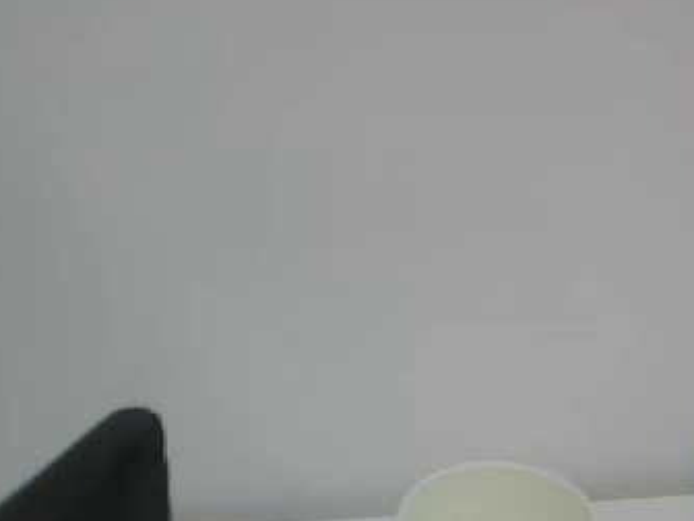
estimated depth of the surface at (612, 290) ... 59 centimeters
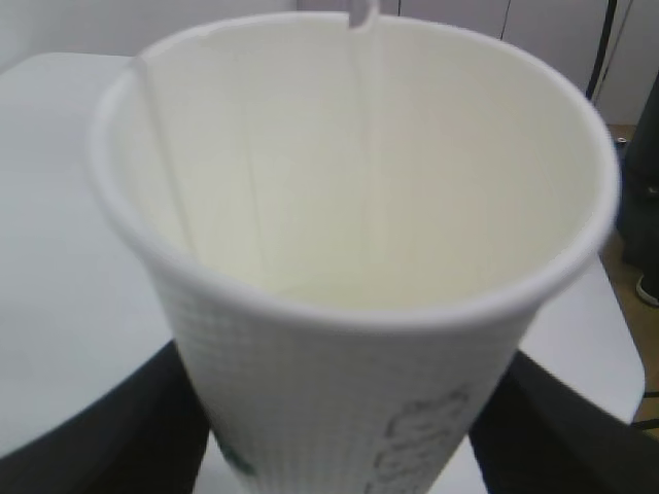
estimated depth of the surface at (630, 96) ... 191 centimeters
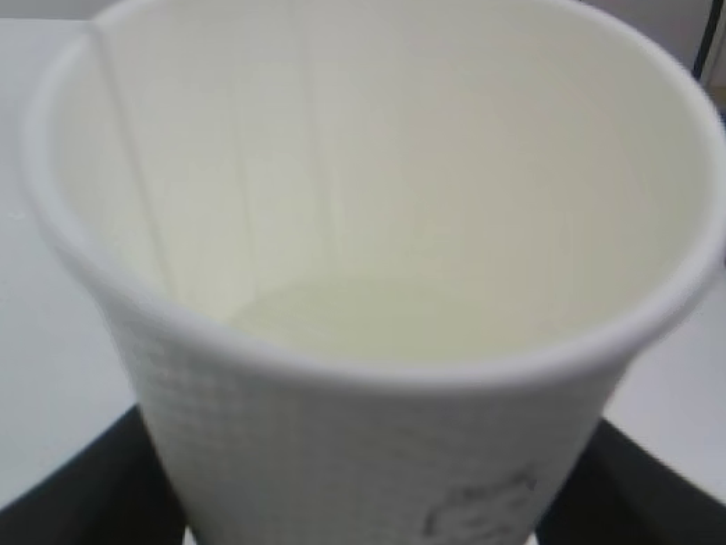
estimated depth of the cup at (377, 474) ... 6 centimeters
